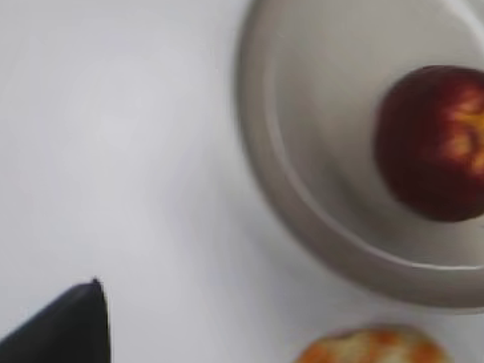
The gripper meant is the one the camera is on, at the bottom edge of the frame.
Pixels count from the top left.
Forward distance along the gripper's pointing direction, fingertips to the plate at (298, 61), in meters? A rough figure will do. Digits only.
0.25
